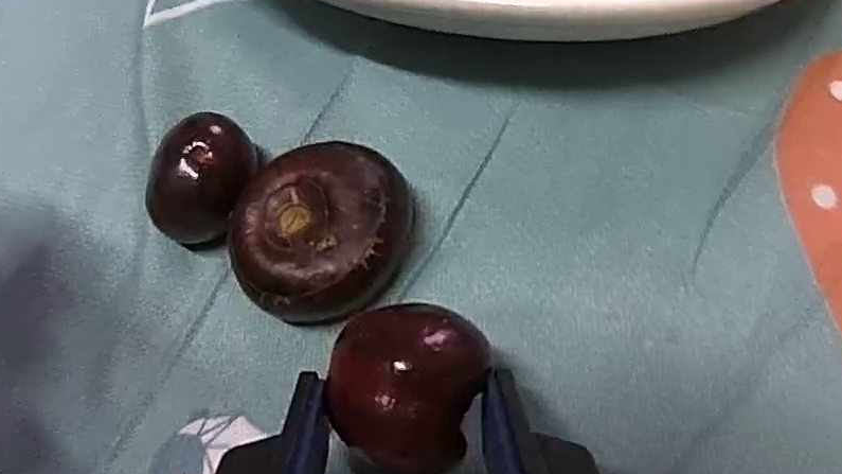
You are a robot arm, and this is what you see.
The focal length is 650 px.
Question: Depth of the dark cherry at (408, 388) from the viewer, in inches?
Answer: 4 in

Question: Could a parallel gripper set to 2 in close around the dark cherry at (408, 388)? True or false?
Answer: True

